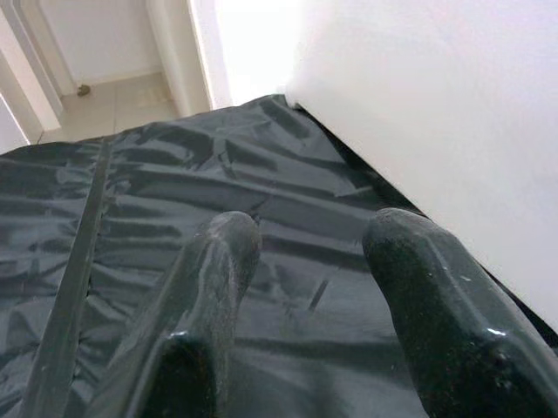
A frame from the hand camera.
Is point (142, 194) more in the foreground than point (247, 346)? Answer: No.
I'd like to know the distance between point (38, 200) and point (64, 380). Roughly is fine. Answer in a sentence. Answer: My estimate is 217 millimetres.
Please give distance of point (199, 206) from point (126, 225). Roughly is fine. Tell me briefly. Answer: ~64 millimetres
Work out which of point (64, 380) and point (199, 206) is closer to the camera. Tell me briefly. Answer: Point (64, 380), by the look of it.
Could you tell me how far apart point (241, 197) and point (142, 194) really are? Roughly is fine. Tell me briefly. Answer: About 100 millimetres, straight-line.
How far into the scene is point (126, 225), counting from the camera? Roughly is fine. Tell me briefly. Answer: Somewhere near 312 millimetres.
